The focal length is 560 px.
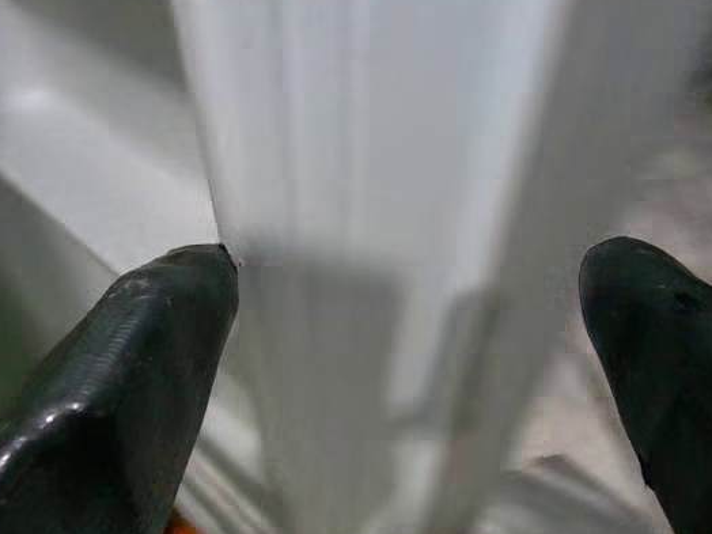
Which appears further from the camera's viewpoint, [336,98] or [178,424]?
[336,98]

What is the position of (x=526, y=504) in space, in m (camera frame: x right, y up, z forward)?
(0.260, -0.362, 0.852)

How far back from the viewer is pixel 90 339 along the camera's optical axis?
0.066 metres

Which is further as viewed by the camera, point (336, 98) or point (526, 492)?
point (526, 492)

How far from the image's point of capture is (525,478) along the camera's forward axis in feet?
2.857

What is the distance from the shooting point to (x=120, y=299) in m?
0.073

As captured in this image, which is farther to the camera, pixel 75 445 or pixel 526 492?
pixel 526 492

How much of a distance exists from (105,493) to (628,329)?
0.075m

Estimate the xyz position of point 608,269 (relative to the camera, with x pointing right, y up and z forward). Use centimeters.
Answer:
(4.3, 0.0, 9.3)

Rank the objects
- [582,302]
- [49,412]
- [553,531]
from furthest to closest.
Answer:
1. [553,531]
2. [582,302]
3. [49,412]

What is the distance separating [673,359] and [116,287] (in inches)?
3.03

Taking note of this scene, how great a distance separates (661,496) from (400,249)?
0.093 meters

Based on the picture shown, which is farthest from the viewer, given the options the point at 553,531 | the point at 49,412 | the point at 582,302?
the point at 553,531

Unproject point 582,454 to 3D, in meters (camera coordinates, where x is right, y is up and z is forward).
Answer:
(0.361, -0.298, 0.885)

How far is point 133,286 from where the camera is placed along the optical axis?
0.253 ft

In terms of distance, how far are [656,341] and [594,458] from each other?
921 mm

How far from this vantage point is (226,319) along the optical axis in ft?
0.331

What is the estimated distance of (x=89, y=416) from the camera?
60 millimetres

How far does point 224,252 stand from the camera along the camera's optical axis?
0.104 metres

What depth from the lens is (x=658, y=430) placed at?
76 millimetres

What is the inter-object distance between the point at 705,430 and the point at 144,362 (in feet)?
0.225

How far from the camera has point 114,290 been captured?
7.8 centimetres

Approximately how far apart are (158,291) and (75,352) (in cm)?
1.4
